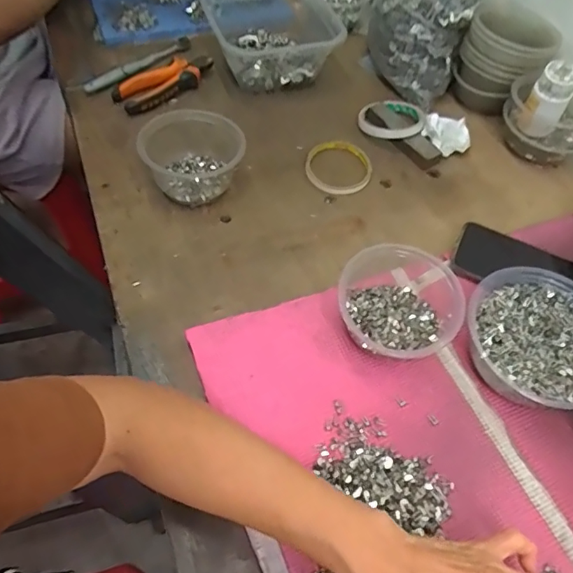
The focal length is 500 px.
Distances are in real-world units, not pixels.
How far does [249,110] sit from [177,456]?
50.9cm

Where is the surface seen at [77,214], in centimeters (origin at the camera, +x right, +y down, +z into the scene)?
(-44.9, -15.4, 108.6)

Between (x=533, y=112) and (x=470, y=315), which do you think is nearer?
(x=470, y=315)

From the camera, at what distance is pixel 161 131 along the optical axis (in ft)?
1.779

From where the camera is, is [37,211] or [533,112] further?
[37,211]

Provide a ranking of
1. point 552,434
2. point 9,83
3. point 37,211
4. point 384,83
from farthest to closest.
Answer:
point 37,211 > point 9,83 > point 384,83 > point 552,434

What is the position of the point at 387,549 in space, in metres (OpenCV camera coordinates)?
(0.066, 0.173, 0.332)

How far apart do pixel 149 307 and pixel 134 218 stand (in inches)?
4.35

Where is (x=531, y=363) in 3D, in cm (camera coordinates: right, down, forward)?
(20.8, 6.5, 42.7)

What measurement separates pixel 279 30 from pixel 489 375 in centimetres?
57.8

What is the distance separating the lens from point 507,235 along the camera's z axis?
1.902 feet

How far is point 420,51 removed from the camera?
2.207ft

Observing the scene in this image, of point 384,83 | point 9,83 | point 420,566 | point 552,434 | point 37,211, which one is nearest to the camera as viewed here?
point 420,566

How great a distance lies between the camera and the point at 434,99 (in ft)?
2.331

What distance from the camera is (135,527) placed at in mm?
1004

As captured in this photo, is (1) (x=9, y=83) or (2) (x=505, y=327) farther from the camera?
(1) (x=9, y=83)

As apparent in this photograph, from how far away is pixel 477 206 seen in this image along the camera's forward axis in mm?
624

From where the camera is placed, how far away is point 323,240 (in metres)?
0.562

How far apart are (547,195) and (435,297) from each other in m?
0.246

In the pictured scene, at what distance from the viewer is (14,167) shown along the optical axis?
2.926 feet

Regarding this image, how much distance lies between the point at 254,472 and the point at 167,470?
0.060 meters

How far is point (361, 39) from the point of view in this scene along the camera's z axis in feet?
2.634

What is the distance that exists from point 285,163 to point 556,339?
36.5cm
